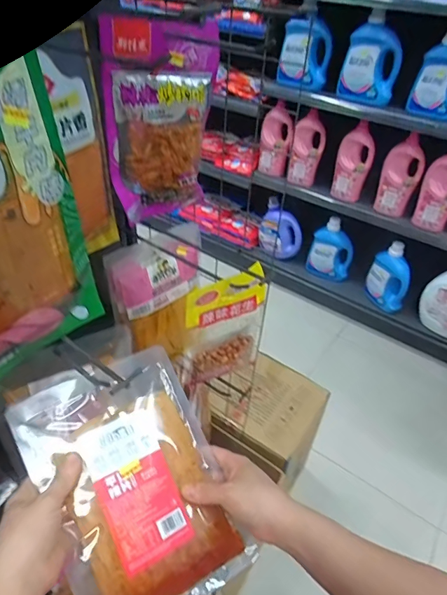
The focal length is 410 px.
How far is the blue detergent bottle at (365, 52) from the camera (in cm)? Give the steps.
Edge pixels: (384, 10), (358, 103)
True size ≈ 34.7 cm
Size in the image = √((384 − 358)² + (103 − 10)²) = 97 px
Distance from the camera = focal length × true size / size in the image = 410 × 34.7 / 97 = 146.7 cm
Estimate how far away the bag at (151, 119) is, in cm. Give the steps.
Edge pixels: (122, 15), (134, 224)
True size ≈ 28.0 cm
Size in the image = √((134 − 122)² + (224 − 15)²) = 209 px
Distance from the camera = focal length × true size / size in the image = 410 × 28.0 / 209 = 54.9 cm
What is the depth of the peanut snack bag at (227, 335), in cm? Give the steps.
Edge pixels: (257, 261), (186, 392)
True size ≈ 23.3 cm
Size in the image = √((257 − 186)² + (392 − 261)²) = 149 px
Distance from the camera = focal length × true size / size in the image = 410 × 23.3 / 149 = 64.1 cm
